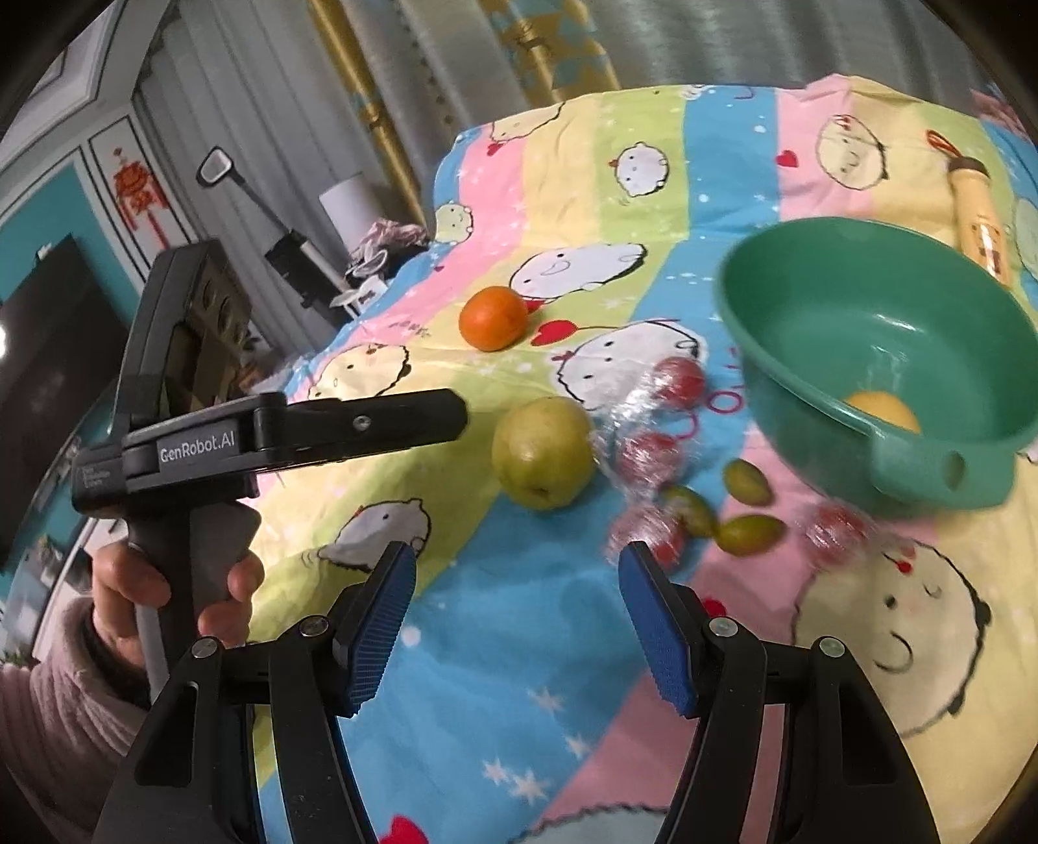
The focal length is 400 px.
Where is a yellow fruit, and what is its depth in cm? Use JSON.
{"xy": [542, 458], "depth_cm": 18.8}
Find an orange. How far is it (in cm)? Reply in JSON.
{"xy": [492, 321], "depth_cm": 33.8}
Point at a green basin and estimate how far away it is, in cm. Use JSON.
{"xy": [830, 309], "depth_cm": 20.8}
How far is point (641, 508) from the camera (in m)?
0.165
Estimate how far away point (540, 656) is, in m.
0.154
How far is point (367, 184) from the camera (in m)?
0.986
